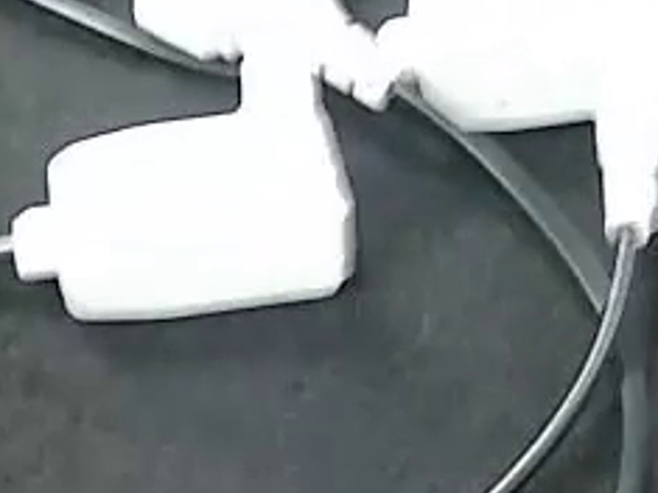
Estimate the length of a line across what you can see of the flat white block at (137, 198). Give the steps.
Physical size: about 5.6 cm
Edges: (17, 216), (346, 169)
Size in the image = sqrt((346 - 17)^2 + (216 - 169)^2) = 332 px
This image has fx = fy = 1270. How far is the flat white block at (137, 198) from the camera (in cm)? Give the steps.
Distance from the camera = focal length * physical size / size in the image = 1270 * 5.6 / 332 = 21.4 cm
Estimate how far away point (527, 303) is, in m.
0.21
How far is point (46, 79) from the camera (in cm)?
24.0
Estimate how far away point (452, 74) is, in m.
0.23
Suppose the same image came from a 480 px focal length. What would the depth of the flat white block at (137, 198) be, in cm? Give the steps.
Distance from the camera = focal length * physical size / size in the image = 480 * 5.6 / 332 = 8.1 cm
